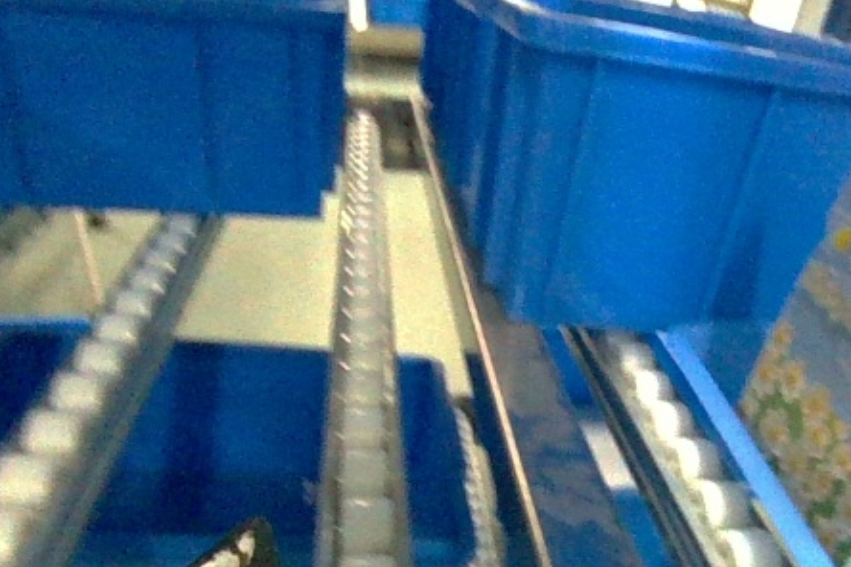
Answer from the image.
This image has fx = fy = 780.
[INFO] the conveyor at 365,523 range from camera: 33.0cm
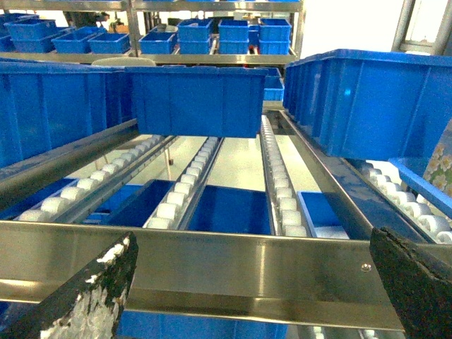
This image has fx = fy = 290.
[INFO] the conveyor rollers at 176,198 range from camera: 39.8cm
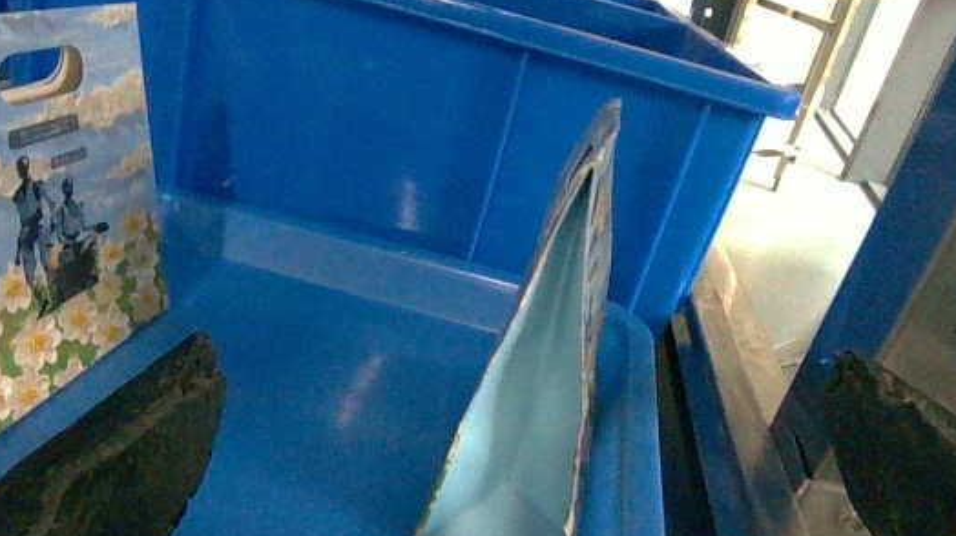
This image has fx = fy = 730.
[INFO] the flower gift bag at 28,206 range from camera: 28.9cm
